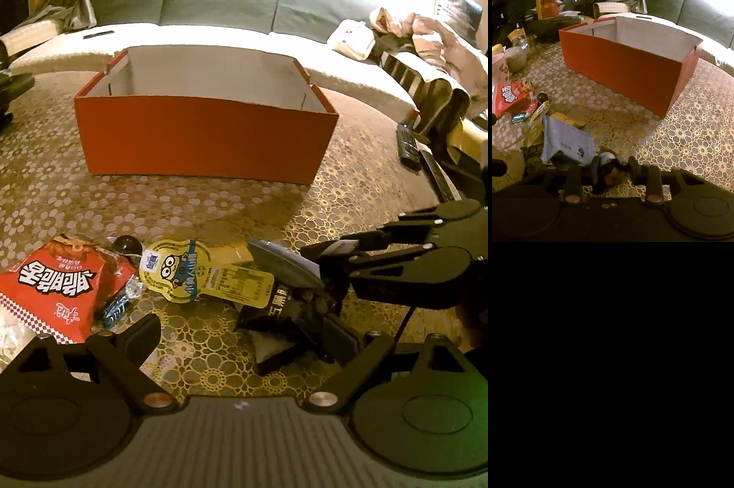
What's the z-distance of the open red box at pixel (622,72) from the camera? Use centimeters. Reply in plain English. Estimated at 21.0cm.
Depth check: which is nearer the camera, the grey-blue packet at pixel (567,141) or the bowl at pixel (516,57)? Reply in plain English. The grey-blue packet is nearer the lens.
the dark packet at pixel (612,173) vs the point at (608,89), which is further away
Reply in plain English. That's the point at (608,89).
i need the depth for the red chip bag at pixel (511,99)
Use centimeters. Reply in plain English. Its depth is about 21.1cm.
